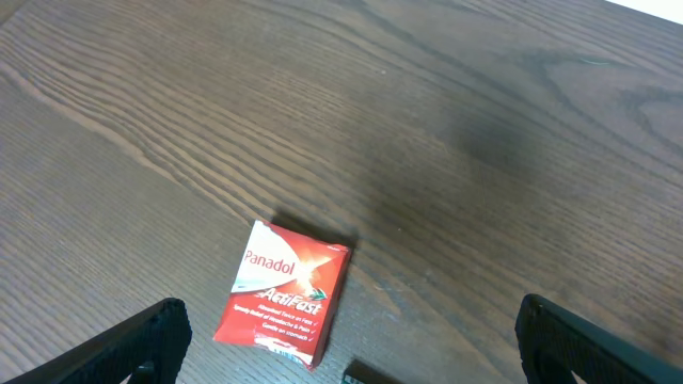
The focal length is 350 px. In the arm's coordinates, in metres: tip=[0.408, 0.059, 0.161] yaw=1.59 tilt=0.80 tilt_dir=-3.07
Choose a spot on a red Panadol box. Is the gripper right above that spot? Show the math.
Red Panadol box: pixel (279, 314)
Spot straight below the gripper: (353, 316)
Gap right in the image ≈ -0.048 m
Gap up in the image ≈ 0.001 m
Image right, in the arm's axes = (cos(yaw), sin(yaw)) = (cos(1.59), sin(1.59)) = (-0.019, 1.000)
Image up, in the arm's axes = (-sin(yaw), cos(yaw)) = (-1.000, -0.019)
Move = gap right × image right + gap up × image up = -0.048 × (-0.019, 1.000) + 0.001 × (-1.000, -0.019) = (0.000, -0.048) m
Goal = tip + move = (0.408, 0.059) + (0.000, -0.048) = (0.408, 0.011) m
Length of the move = √(0.000² + (-0.048)²) = 0.048 m
Lined up (within 0.02 m)? 0.048 ≥ 0.02, so no
